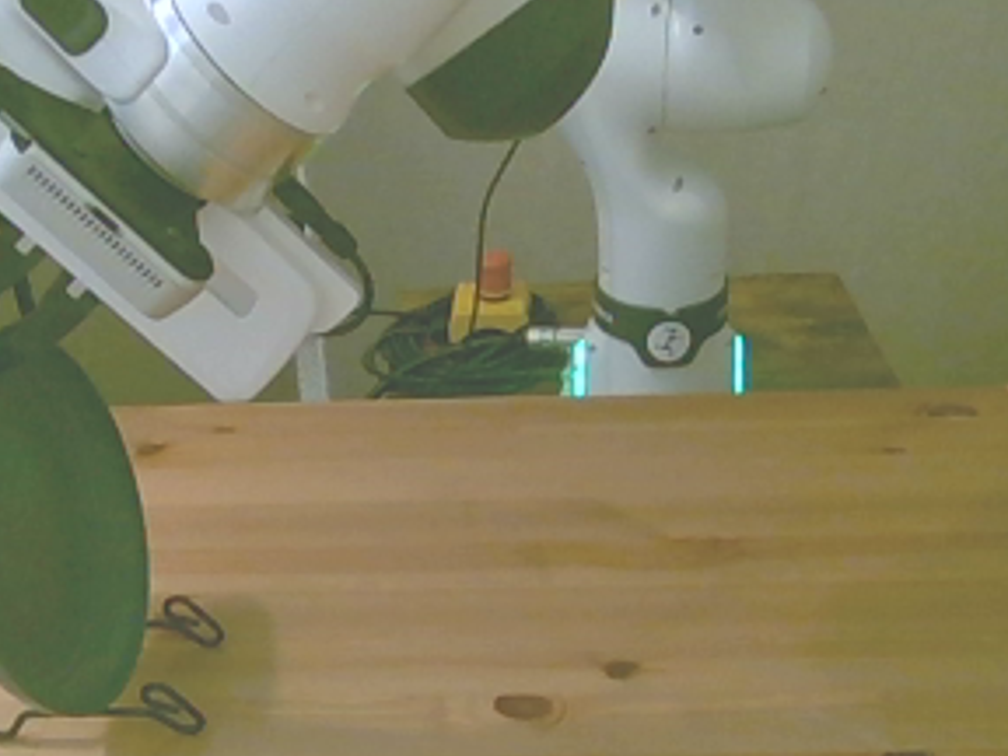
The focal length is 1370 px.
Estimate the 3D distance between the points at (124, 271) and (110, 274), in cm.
0.6
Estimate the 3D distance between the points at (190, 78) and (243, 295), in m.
0.103
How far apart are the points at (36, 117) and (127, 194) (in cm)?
4.5
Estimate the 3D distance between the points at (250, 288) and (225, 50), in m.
0.110
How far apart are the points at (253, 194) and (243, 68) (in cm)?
6.0
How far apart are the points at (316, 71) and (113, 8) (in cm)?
7.7
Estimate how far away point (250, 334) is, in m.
0.583
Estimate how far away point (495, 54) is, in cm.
57.1
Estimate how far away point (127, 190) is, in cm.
55.5
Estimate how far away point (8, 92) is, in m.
0.536
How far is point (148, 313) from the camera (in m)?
0.582
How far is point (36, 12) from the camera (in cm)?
50.0
